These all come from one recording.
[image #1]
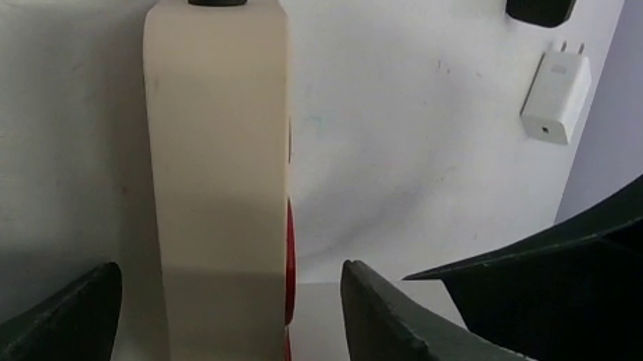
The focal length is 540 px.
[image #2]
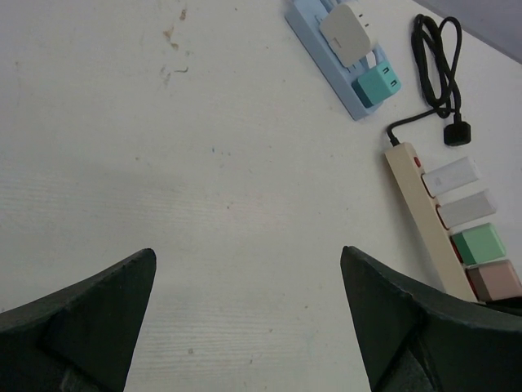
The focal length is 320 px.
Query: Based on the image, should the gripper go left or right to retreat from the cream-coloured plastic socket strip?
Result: Left
